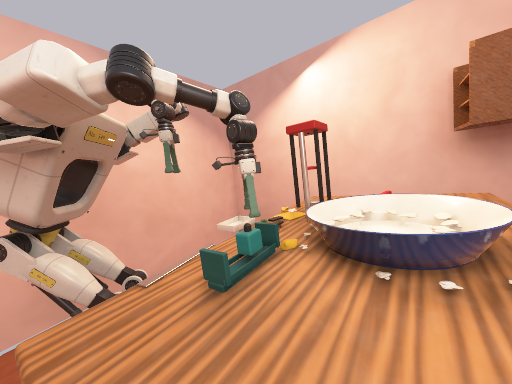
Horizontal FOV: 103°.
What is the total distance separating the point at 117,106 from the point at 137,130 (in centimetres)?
121.3

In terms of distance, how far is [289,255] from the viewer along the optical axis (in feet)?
2.18

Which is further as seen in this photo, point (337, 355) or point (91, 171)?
point (91, 171)

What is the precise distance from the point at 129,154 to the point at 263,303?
1.07m

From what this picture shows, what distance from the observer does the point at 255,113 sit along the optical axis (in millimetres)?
2836

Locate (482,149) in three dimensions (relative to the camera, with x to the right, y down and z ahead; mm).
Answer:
(1843, -346, 1658)

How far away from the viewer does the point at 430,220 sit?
30.07 inches

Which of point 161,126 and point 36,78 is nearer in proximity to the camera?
point 36,78

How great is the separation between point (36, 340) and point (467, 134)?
8.748 ft

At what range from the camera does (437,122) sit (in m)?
1.79

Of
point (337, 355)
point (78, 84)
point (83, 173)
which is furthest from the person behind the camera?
point (83, 173)

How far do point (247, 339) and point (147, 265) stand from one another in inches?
85.14

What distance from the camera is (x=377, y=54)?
6.401 ft

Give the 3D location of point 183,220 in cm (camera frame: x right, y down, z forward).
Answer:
(-88.8, 34.9, 249.7)

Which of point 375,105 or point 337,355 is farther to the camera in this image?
point 375,105

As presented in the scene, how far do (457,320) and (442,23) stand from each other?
7.870 feet

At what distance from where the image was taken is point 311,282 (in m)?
0.50

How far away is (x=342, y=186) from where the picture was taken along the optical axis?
2.33 m

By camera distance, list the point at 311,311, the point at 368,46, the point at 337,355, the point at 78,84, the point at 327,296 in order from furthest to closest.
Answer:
the point at 368,46, the point at 78,84, the point at 327,296, the point at 311,311, the point at 337,355

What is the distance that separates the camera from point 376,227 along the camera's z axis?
80.3 centimetres

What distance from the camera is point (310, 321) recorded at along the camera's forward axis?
0.38 metres

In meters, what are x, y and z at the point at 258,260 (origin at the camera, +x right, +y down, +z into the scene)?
(0.007, 0.205, 0.609)

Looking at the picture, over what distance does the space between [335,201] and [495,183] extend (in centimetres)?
173.1
